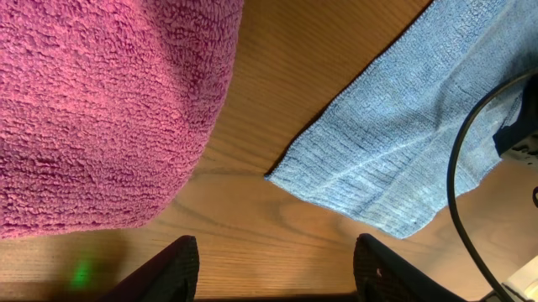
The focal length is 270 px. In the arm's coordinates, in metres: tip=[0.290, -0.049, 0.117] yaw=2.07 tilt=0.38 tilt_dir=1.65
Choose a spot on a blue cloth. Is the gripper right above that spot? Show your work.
Blue cloth: pixel (363, 164)
Going straight down, the gripper lands at: (208, 101)
Error right in the image ~ 0.151 m
Error up in the image ~ -0.091 m
Image right, in the arm's axes = (cos(yaw), sin(yaw)) = (cos(2.07), sin(2.07)) = (-0.479, 0.878)
Image up, in the arm's axes = (-sin(yaw), cos(yaw)) = (-0.878, -0.479)
Move = error right * image right + error up * image up = 0.151 * (-0.479, 0.878) + (-0.091) * (-0.878, -0.479) = (0.008, 0.176) m
Target = tip + move = (0.290, -0.049) + (0.008, 0.176) = (0.298, 0.127) m
Distance to move = sqrt(0.008**2 + 0.176**2) = 0.176 m
Lined up (within 0.02 m)? 0.176 >= 0.02, so no
